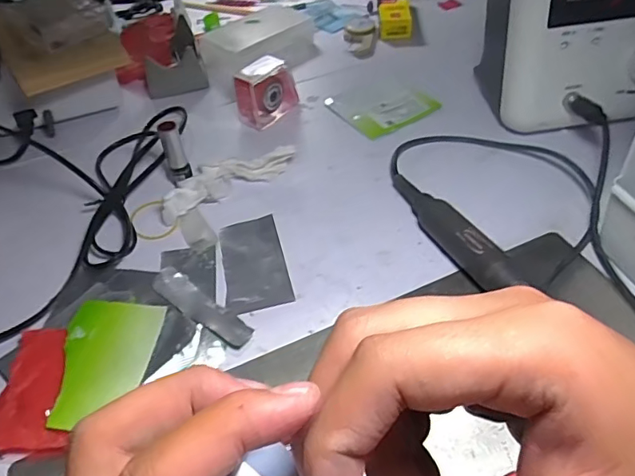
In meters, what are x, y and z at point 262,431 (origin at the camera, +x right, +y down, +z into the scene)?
(-0.014, 0.050, 0.135)

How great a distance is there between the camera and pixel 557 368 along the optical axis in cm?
13.2

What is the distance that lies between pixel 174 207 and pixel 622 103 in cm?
38.6

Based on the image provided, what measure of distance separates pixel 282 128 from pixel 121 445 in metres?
0.39

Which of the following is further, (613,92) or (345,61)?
(345,61)

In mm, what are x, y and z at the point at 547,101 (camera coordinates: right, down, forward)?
(196, -117, 443)

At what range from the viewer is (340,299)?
1.200ft

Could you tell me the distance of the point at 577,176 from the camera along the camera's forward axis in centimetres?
40.9

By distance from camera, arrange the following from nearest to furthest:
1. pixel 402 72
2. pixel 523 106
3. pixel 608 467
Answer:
pixel 608 467 < pixel 523 106 < pixel 402 72

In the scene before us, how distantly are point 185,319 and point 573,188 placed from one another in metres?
0.31

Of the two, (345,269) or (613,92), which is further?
(613,92)

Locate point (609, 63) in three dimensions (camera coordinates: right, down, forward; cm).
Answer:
(24.2, -14.4, 42.9)

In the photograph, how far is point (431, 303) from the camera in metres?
0.16

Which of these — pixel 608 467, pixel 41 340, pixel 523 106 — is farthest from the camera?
pixel 523 106

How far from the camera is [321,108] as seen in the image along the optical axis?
1.716ft

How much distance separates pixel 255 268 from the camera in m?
0.39

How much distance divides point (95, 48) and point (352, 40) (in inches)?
11.25

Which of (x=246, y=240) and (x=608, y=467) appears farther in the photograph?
(x=246, y=240)

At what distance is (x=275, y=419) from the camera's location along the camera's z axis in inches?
5.38

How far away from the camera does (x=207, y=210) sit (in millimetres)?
430

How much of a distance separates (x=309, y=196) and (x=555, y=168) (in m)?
0.20

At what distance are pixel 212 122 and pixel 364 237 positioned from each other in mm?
219

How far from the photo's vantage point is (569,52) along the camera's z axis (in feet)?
1.39
